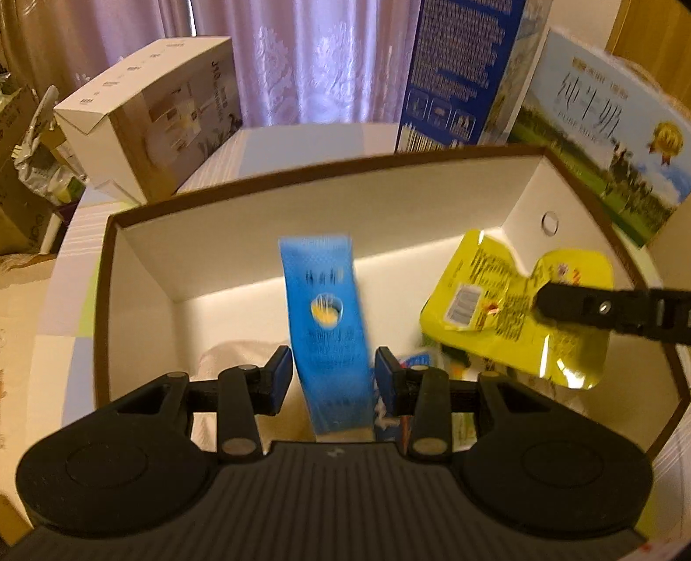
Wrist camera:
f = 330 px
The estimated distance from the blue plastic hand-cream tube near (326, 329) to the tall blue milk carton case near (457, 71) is two hundred sixty-one millimetres.
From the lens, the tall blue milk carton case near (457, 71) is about two hundred forty-seven millimetres away.
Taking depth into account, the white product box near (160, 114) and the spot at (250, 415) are three hundred ten millimetres apart.
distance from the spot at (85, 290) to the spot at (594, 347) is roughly four hundred eighteen millimetres
